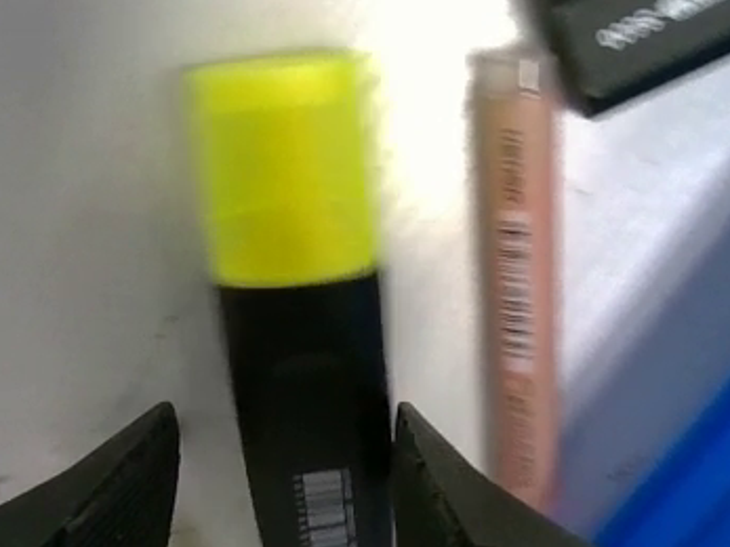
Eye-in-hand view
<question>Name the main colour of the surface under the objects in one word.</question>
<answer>White</answer>
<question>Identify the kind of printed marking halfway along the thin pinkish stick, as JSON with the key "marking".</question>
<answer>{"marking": "barcode"}</answer>
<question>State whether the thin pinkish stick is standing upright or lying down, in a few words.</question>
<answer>Lying down</answer>
<question>How far the fingers are from the yellow marker seen at (x=297, y=339), in inches? Number only.</question>
<answer>1.0</answer>
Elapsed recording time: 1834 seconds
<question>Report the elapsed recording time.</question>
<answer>1834 seconds</answer>
